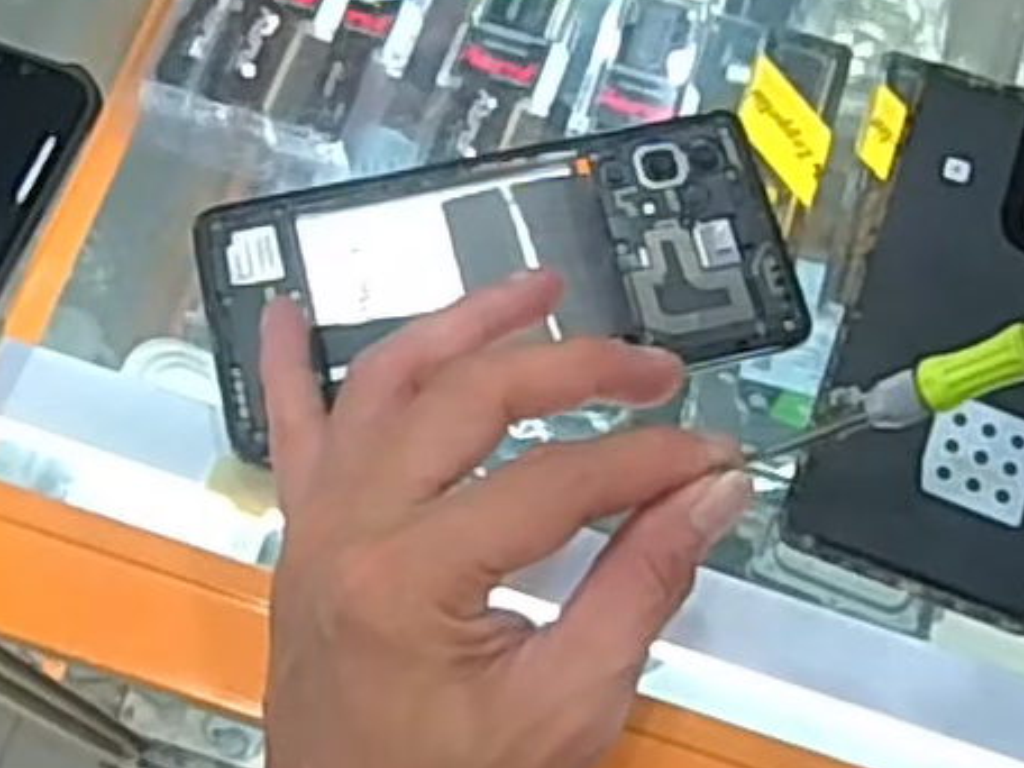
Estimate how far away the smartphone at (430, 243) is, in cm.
40.9
